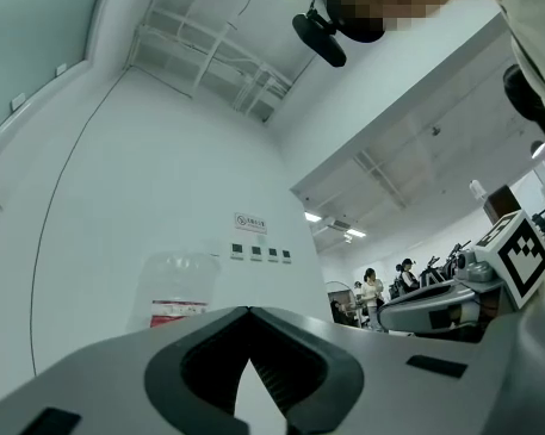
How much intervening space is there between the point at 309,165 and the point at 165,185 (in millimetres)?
1341

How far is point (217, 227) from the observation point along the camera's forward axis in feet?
3.442

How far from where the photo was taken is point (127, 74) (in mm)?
1092

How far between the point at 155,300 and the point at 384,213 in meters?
6.414

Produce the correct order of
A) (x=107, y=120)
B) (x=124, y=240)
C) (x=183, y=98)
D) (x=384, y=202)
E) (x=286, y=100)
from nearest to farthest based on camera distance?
1. (x=124, y=240)
2. (x=107, y=120)
3. (x=183, y=98)
4. (x=286, y=100)
5. (x=384, y=202)

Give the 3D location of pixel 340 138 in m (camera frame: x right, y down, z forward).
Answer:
(0.615, -0.699, 1.500)

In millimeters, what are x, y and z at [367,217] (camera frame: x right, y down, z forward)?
(3075, -1, 5514)

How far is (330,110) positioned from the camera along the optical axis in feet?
5.389

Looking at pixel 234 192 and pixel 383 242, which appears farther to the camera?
pixel 383 242

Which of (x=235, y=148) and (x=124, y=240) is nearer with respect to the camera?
(x=124, y=240)

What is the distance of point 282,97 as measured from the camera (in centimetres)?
214.4

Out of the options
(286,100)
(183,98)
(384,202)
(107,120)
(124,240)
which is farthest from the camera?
(384,202)

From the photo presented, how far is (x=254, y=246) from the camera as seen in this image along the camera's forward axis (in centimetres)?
117.9

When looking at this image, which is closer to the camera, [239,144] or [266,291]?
[266,291]

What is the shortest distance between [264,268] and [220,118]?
1598 mm

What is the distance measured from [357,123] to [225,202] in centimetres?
126.6

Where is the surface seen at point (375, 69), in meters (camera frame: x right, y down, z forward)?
(0.940, -1.300, 1.234)

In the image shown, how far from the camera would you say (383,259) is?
5239 millimetres

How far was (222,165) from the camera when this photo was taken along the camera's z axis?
1369 mm

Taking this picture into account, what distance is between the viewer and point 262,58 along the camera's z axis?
1.801 meters

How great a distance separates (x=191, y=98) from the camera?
1563 mm

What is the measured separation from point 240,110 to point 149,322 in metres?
2.499

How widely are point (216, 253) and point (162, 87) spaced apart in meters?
1.722
